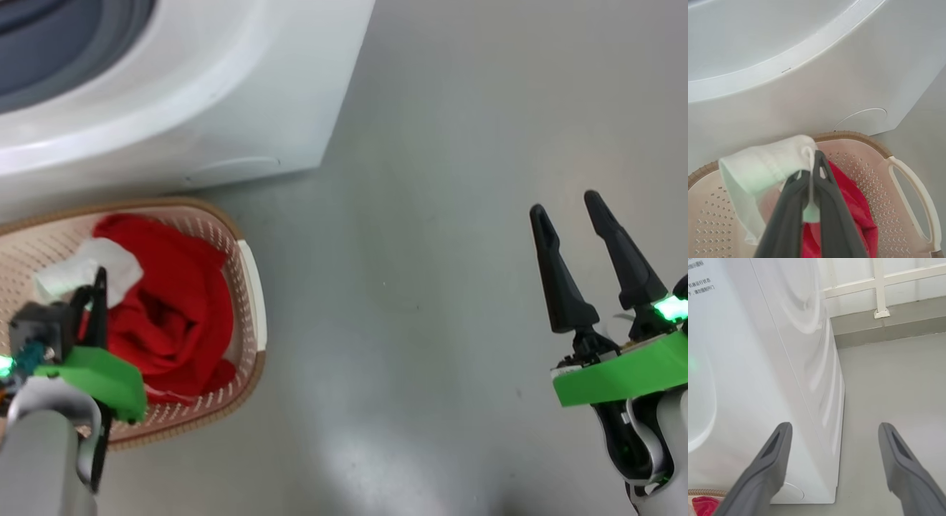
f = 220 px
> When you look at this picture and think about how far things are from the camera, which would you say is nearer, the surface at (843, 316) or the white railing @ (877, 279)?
the white railing @ (877, 279)
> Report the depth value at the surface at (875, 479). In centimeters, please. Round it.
49 cm
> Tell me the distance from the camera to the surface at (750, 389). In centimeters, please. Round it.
28 cm
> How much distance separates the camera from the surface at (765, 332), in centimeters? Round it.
25 cm
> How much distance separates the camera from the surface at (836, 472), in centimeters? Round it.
48 cm
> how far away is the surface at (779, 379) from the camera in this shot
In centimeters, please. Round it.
27 cm
